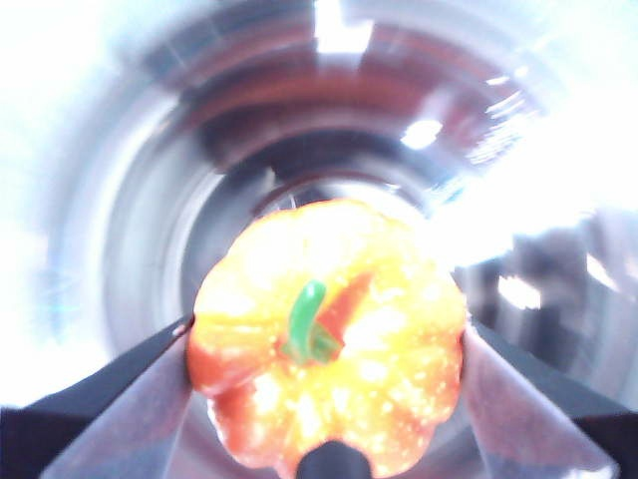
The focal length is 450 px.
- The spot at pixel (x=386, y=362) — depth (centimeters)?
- About 10 cm.
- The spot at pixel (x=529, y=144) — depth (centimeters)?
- About 21 cm.
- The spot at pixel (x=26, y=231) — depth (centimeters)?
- About 18 cm.
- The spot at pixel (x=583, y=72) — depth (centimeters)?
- About 18 cm.
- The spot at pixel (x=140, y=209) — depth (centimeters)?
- About 21 cm.
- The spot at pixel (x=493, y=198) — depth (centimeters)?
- About 24 cm.
